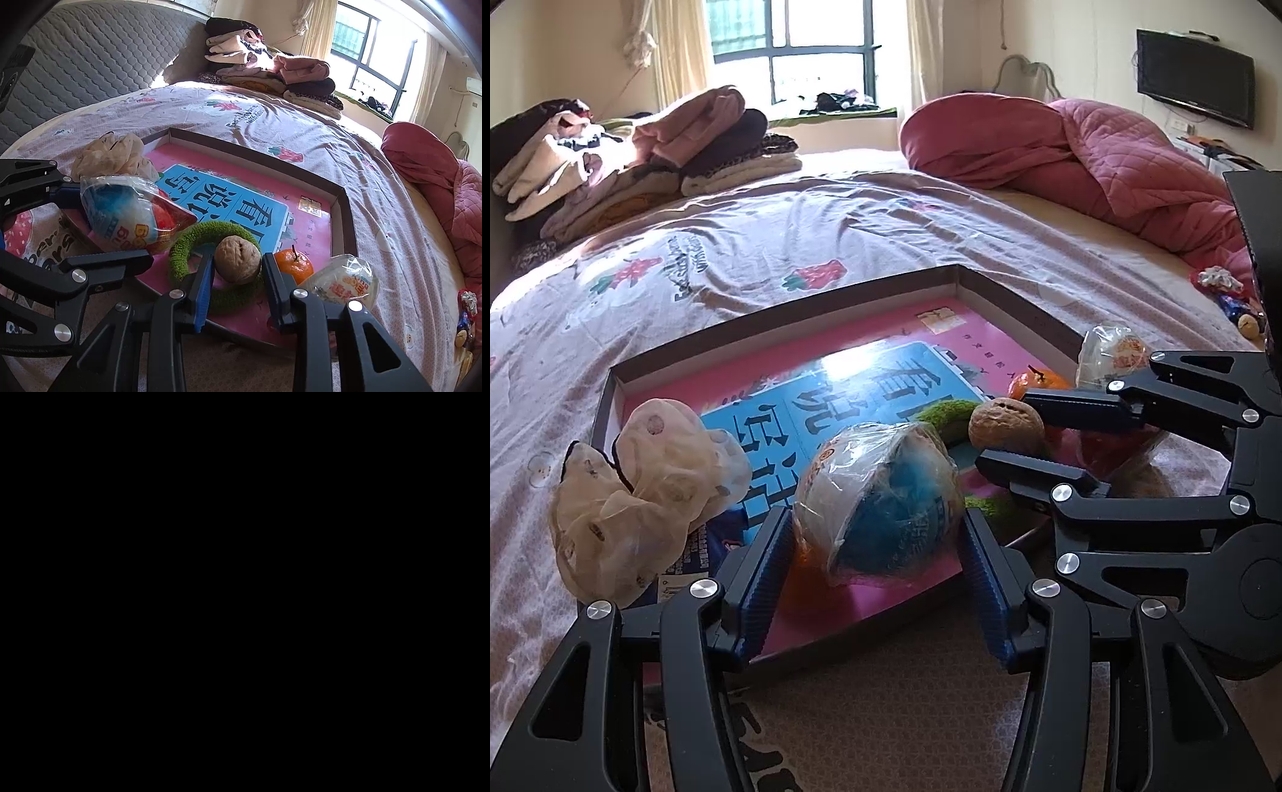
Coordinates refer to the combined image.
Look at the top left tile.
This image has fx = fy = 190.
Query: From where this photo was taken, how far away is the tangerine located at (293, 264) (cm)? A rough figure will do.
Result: 12 cm.
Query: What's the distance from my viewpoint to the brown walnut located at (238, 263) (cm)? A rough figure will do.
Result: 11 cm.
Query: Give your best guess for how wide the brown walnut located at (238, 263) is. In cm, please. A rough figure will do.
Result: 3 cm.
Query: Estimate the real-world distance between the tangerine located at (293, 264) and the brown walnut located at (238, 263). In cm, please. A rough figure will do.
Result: 4 cm.
